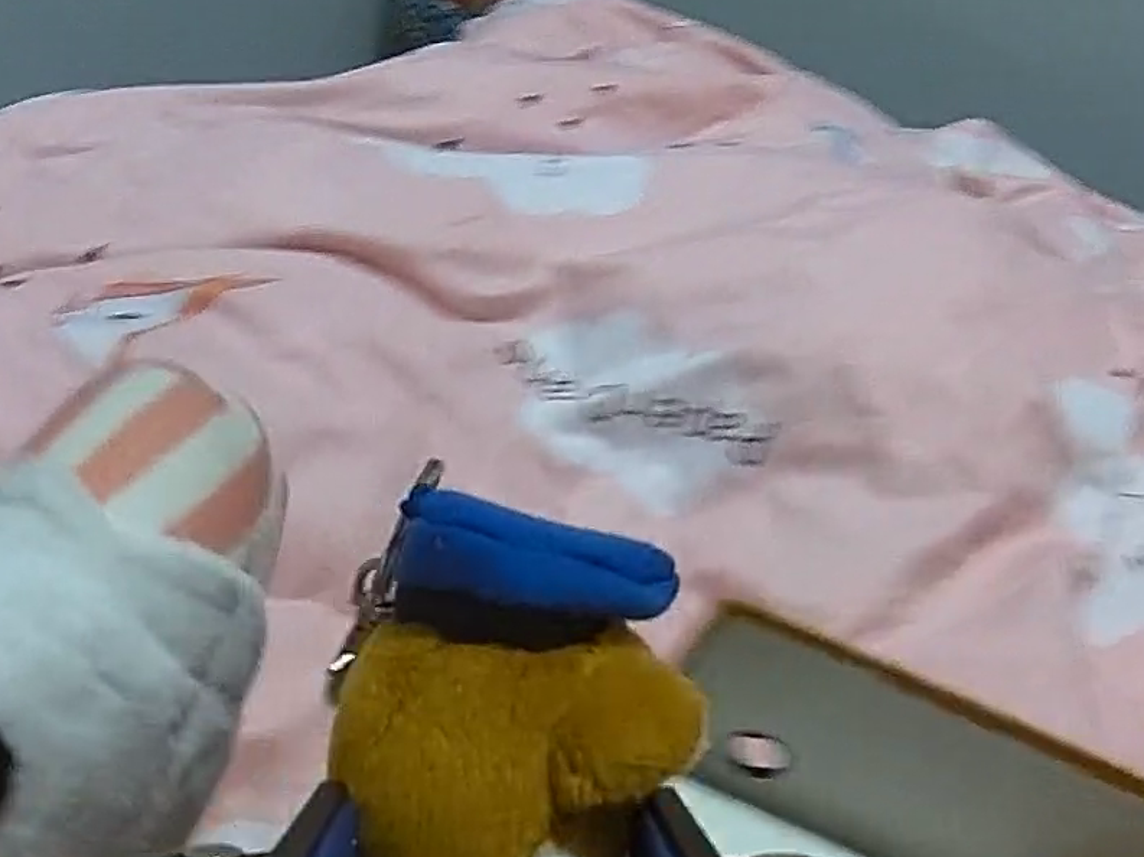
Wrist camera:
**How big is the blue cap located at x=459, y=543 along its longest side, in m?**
0.034 metres.

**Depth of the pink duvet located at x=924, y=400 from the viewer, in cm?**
54.5 centimetres.

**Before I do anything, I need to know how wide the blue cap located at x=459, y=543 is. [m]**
0.011 metres.

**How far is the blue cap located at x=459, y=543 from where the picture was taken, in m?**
0.130 metres.

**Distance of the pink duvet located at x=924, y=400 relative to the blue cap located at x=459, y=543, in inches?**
18.9 inches.

